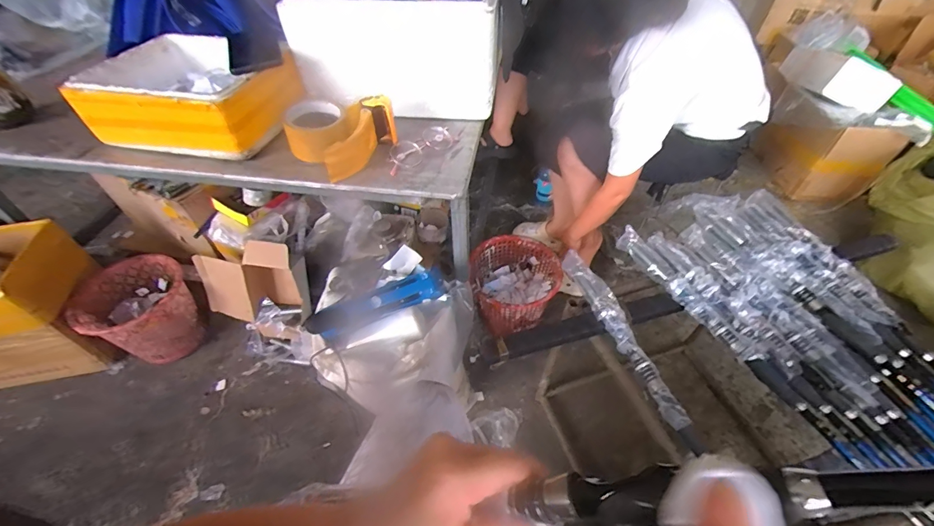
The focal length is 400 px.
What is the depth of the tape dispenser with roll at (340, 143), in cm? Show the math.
Opposite edges: (285, 137), (397, 137)
Real size ≈ 17.5 cm
Size in pixels = 397 − 285 = 112 px
Depth = focal length × real size / size in pixels = 400 × 17.5 / 112 = 62.5 cm
